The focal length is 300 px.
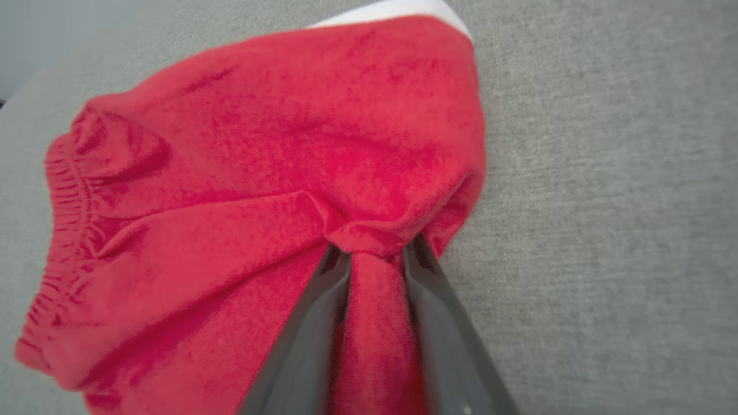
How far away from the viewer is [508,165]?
98 mm

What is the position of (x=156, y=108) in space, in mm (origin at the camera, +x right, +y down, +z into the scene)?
(-84, -39, 114)

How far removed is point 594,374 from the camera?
77 mm

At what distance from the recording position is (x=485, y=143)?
103 millimetres

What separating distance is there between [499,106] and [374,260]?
7.0 centimetres

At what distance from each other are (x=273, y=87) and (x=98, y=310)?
114 mm

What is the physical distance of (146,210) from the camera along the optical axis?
125 mm

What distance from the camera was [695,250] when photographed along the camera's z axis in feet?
0.25

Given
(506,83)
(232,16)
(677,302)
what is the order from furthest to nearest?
(232,16)
(506,83)
(677,302)

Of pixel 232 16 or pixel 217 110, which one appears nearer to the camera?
pixel 217 110

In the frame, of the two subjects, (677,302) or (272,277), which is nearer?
(677,302)

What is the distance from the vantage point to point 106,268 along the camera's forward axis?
12.0 cm

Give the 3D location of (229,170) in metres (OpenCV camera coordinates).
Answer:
(-0.055, -0.015, 0.118)

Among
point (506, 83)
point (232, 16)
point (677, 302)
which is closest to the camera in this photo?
point (677, 302)

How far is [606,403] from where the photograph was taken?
0.246 feet

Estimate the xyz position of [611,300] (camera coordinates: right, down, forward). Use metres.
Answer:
(0.066, 0.026, 0.080)

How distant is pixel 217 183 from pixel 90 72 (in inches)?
9.64

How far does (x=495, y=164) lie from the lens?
0.10 m

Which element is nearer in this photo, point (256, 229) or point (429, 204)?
point (429, 204)

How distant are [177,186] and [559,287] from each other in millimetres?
145

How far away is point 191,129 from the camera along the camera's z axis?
11.6 centimetres

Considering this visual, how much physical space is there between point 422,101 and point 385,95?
13 millimetres

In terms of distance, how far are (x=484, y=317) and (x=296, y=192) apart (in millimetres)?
76
